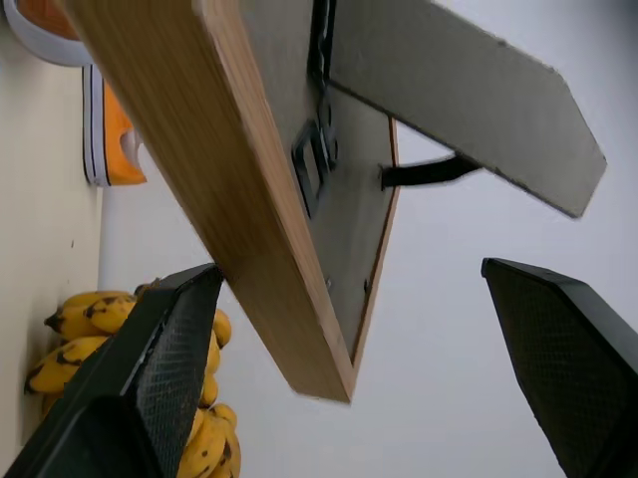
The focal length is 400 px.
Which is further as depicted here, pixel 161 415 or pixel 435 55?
pixel 435 55

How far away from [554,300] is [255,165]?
0.062 metres

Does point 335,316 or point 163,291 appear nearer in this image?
point 163,291

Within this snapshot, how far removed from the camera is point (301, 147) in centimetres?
9.9

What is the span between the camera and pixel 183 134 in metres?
0.070

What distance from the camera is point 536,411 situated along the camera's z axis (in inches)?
3.16

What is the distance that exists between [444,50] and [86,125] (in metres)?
0.507

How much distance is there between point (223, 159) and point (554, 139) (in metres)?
0.124

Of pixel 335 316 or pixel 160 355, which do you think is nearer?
pixel 160 355

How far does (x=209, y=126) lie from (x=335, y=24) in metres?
0.062

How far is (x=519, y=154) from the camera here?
0.132 meters

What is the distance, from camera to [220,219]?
8.2cm

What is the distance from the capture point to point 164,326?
6.7 centimetres

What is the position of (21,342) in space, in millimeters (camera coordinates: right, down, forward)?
(-245, 85, 320)

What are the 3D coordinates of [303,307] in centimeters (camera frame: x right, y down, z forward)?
(-0.3, 1.7, 9.9)

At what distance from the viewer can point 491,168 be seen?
127 mm

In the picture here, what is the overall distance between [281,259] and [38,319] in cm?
37.4

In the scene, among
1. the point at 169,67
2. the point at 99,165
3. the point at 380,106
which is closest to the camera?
the point at 169,67

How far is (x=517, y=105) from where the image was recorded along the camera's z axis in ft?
0.433

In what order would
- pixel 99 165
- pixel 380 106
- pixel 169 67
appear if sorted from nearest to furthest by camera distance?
pixel 169 67
pixel 380 106
pixel 99 165

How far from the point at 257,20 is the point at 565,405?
9.1cm

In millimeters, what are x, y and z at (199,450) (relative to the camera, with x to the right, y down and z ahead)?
(-111, 202, 370)

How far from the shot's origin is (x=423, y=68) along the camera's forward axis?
11.9 centimetres
